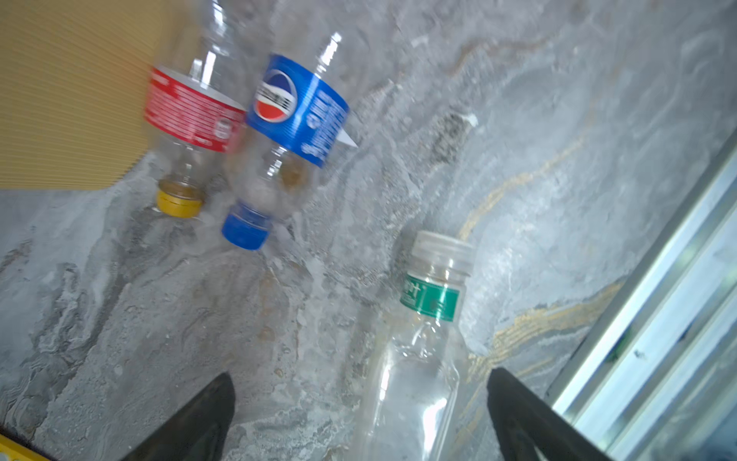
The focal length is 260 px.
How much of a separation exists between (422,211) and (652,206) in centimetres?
14.9

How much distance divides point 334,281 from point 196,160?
156 millimetres

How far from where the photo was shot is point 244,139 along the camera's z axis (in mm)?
155

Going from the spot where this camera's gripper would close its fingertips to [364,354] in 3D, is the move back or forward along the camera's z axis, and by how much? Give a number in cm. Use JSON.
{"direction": "forward", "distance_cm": 11.9}

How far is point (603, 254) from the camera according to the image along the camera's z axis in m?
0.18

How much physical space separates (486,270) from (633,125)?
128 mm

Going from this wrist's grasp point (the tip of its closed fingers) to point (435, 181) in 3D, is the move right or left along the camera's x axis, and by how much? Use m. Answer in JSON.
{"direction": "right", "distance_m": 0.057}

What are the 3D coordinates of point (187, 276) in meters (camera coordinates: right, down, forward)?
(-0.158, 0.033, 0.236)

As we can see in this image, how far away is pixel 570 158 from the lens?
0.18 m

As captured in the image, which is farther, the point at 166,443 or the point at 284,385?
the point at 284,385

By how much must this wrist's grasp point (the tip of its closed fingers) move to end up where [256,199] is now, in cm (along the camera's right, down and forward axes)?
(-6.6, -7.4, 7.1)

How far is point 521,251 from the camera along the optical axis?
0.19 m

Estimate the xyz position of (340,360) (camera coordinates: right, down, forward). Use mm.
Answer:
(-17, 97, 217)

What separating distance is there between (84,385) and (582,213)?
476 millimetres

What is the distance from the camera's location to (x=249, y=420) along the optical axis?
9.32 inches

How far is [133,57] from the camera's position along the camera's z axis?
167 mm

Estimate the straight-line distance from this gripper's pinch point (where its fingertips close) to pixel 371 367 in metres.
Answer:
0.13

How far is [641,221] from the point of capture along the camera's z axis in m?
0.17

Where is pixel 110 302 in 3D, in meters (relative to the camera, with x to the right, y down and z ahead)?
(-0.245, 0.059, 0.253)

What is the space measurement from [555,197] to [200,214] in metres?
0.28

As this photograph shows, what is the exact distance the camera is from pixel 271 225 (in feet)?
0.60

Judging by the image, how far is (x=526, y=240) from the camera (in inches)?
7.30

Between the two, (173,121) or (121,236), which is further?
(121,236)

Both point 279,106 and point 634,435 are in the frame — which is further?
point 634,435

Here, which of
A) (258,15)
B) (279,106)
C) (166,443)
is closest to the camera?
(166,443)

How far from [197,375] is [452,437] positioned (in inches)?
9.11

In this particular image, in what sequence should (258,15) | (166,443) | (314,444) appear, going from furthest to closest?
(314,444) > (258,15) > (166,443)
